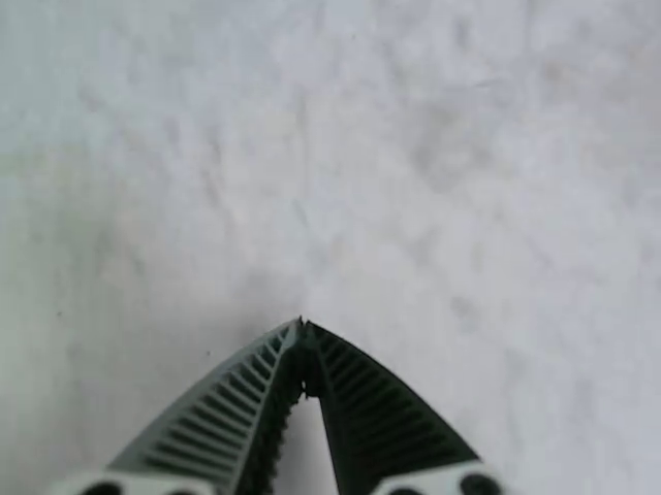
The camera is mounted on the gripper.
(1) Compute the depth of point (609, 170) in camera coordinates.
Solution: 13.4 centimeters.
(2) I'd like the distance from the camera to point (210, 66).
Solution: 16.1 centimeters.
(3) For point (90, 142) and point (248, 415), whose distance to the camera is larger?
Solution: Point (90, 142).
